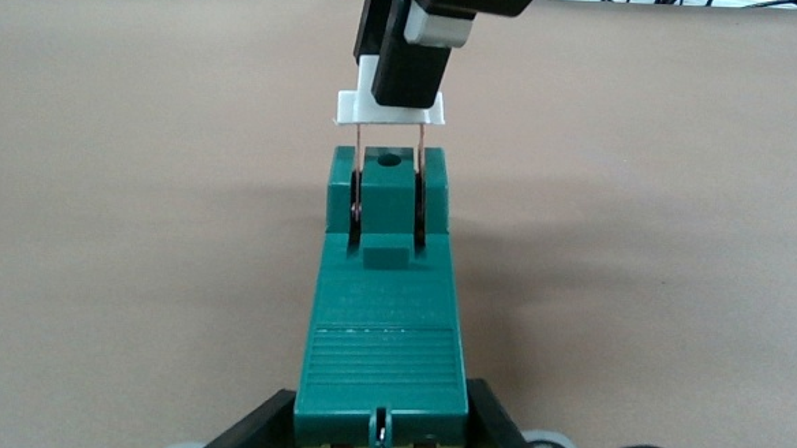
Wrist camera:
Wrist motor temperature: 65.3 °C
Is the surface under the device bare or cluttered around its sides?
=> Mostly bare
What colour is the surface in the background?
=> Light brown
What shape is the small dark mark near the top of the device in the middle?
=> Oval
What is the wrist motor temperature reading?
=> The wrist motor temperature is 65.3 °C.
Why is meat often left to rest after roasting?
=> Resting helps the meat keep its juices when it is cut.
